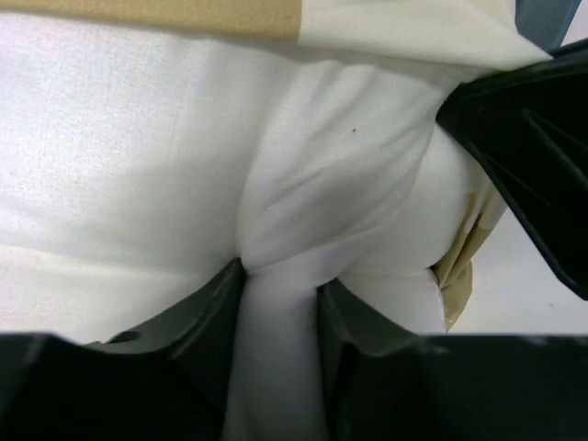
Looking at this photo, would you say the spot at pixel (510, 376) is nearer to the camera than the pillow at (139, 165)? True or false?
True

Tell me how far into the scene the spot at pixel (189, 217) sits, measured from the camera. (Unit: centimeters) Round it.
~13 cm

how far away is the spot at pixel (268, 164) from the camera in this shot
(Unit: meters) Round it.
~0.12 m

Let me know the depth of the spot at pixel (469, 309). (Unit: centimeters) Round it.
~29 cm

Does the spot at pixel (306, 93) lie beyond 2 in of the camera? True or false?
True

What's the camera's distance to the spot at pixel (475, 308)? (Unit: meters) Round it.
~0.29 m

